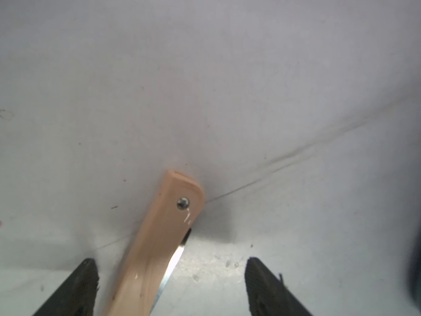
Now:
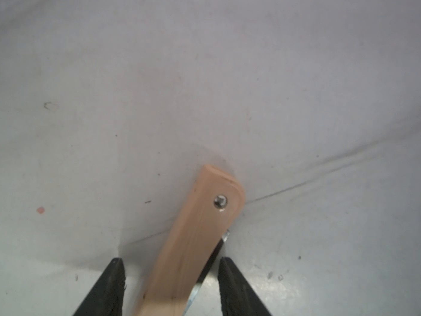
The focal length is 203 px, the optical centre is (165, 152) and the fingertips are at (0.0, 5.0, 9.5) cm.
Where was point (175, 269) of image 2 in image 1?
[143, 268]
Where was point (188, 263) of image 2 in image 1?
[154, 262]
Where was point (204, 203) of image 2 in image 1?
[168, 205]
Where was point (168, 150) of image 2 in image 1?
[133, 157]
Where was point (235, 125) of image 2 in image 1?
[194, 132]
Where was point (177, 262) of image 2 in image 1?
[144, 262]
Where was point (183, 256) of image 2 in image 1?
[150, 255]
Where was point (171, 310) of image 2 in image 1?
[140, 307]
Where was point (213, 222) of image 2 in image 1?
[177, 222]
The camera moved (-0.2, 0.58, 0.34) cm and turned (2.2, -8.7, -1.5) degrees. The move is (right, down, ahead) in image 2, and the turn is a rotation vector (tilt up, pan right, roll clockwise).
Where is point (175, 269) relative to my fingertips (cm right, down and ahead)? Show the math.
In image 1: (143, 268)
Lens distortion: small, but non-square pixels can throw off triangulation
Estimated depth ≈ 8.3 cm
Right of the camera ≈ 0.4 cm
Down from the camera ≈ 4.5 cm
Offset = (right, down, depth) − fingertips = (0.4, 4.5, 8.3) − (0.0, 5.0, 9.5) = (0.4, -0.5, -1.2) cm
Between the fingers? maybe
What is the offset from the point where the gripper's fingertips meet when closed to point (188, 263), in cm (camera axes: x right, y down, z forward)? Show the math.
In image 1: (154, 262)
Lens distortion: small
Corrected for the turn = (154, 262) rotated by (-2.2, 8.7, 1.5) degrees = (182, 273)
Shift in y = 273 − 263 = 10 px
Pixels from centre = 273 − 152 = 121 px
Depth = (focal length × move down − pixels from centre × move ahead) / shift = (203 × 0.58 − 121 × 0.34) / 10 = (117.74 − 41.14) / 10 = 76.6 / 10 = 7.7 cm
Right of the camera ≈ 0.8 cm
Down from the camera ≈ 4.0 cm
Offset = (right, down, depth) − fingertips = (0.8, 4.0, 7.7) − (0.0, 5.0, 9.5) = (0.8, -1.0, -1.8) cm
Between the fingers? maybe
